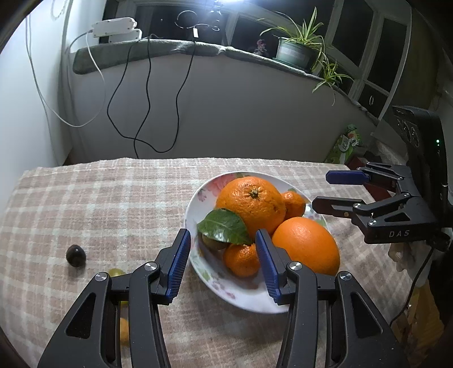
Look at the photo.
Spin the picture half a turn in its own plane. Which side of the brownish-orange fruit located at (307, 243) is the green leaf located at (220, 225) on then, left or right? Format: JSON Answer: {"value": "right"}
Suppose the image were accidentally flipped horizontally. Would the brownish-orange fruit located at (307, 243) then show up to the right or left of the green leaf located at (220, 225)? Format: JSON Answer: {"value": "left"}
